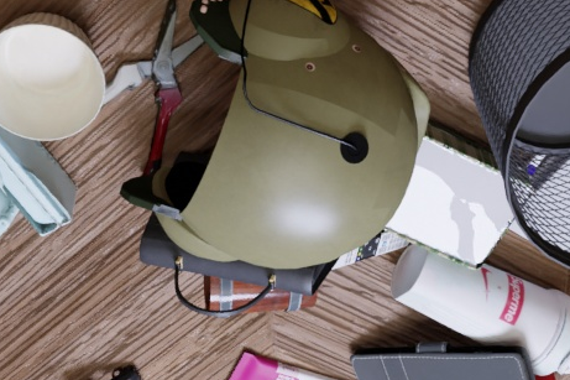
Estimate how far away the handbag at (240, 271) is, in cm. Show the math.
Edges: (170, 165), (314, 295)
Physical size ~ 18.0 cm
Apparent size = sqrt((314 - 170)**2 + (295 - 165)**2) = 194 px
Focal length ~ 1130 px
Depth = focal length * physical size / apparent size = 1130 * 18.0 / 194 = 104.8 cm
